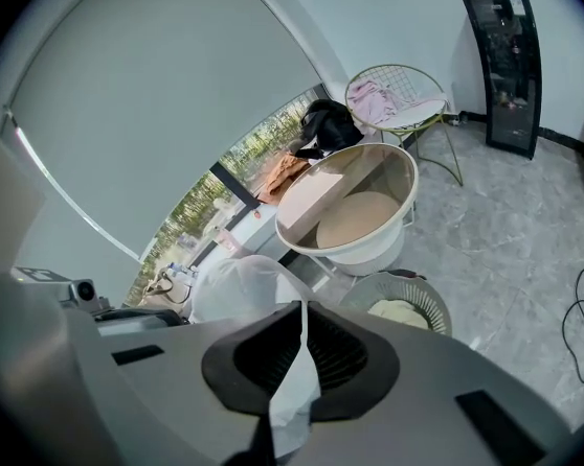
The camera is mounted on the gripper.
I want to know how far the spot at (363, 182) is from the camera. Answer in a sentence. It's 32 in away.
Please report the distance between the lens and the spot at (221, 102). Tell me briefly. Around 27 in.
Estimate how far from the lens the spot at (181, 161) is. Tell me briefly. Estimated at 30 in.
Of the spot at (316, 279) and the spot at (241, 298), which has the smaller depth? Tell me briefly. The spot at (241, 298), by the look of it.
Does the spot at (355, 143) lie beyond 42 in of the camera? Answer yes or no. No
Depth reading at the spot at (274, 124)? Tell me briefly. Depth: 42 in.
what's the real distance the spot at (316, 279) to the spot at (363, 182)
Answer in a sentence. That's roughly 25 in.
